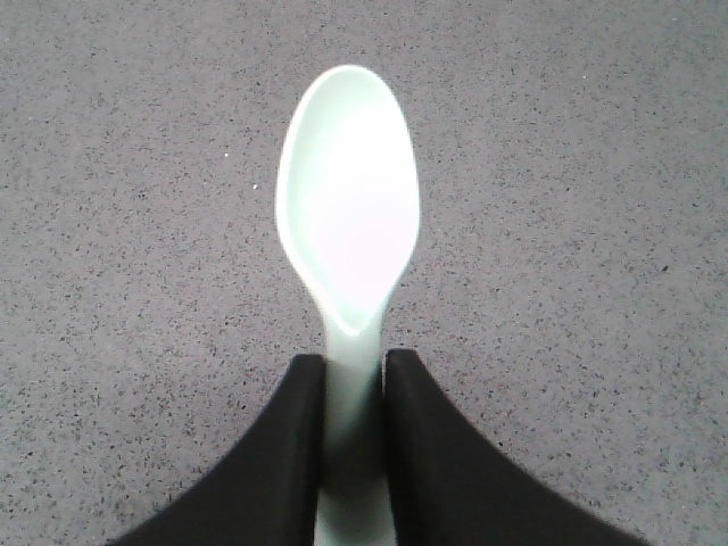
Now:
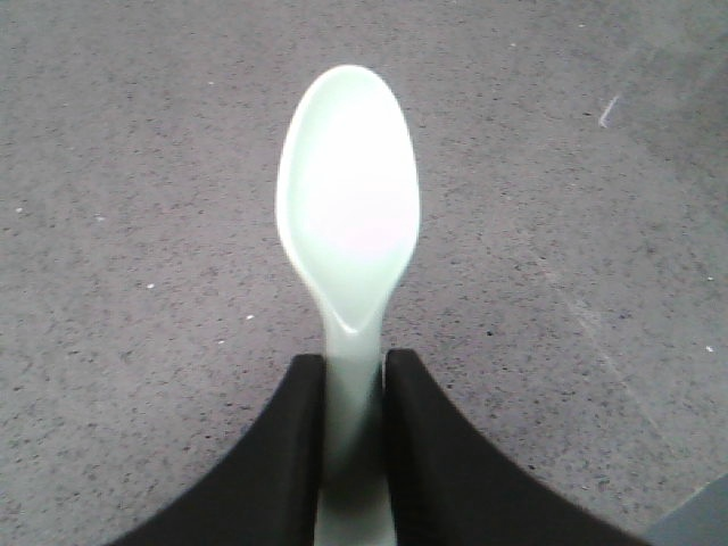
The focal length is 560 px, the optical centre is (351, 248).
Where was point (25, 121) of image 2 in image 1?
[423, 66]
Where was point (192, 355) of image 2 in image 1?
[549, 312]
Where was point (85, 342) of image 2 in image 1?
[458, 268]
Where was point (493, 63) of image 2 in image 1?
out of view
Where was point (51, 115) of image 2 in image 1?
[445, 67]
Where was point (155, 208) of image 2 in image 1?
[526, 174]
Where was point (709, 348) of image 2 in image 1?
out of view
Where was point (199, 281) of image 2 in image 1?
[560, 250]
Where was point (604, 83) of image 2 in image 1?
out of view
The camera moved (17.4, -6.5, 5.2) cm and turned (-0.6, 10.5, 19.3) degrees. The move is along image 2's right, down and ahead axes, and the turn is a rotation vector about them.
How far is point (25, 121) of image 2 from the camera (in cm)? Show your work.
Same point in image 1: (423, 66)
Lens distortion: small
Corrected for the turn = (423, 66) rotated by (0.6, -10.5, -19.3) degrees = (256, 63)
Parallax in x = 256 - 25 = 231 px
Pixels from centre = 256 - 351 = -95 px
Depth = (focal length * move right - pixels from centre * move ahead) / parallax = (560 * 17.4 - (-95) * 5.2) / 231 = (9744 - (-494)) / 231 = 10238 / 231 = 44.3 cm
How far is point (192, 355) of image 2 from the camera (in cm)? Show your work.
Same point in image 1: (549, 312)
Lens distortion: small
Corrected for the turn = (549, 312) rotated by (0.6, -10.5, -19.3) degrees = (450, 254)
Parallax in x = 450 - 192 = 258 px
Pixels from centre = 450 - 351 = 99 px
Depth = (focal length * move right - pixels from centre * move ahead) / parallax = (560 * 17.4 - 99 * 5.2) / 258 = (9744 - 514.8) / 258 = 9229.2 / 258 = 35.8 cm
